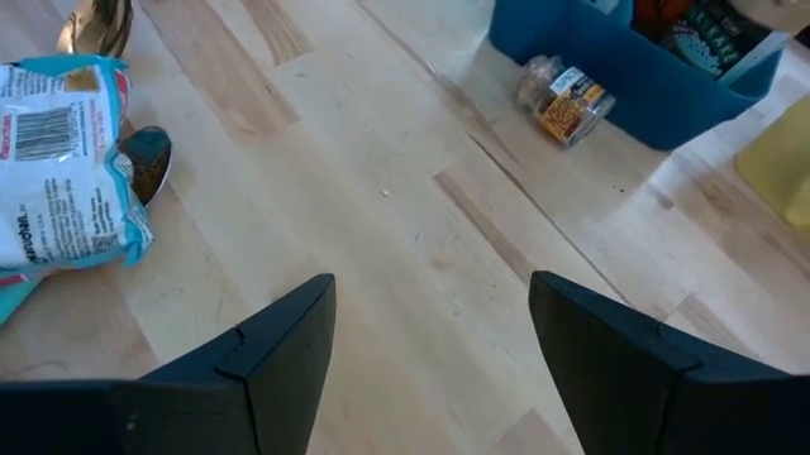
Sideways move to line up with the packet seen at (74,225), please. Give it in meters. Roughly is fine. 0.15 to the left
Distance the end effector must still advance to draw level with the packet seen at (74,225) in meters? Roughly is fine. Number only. 0.07
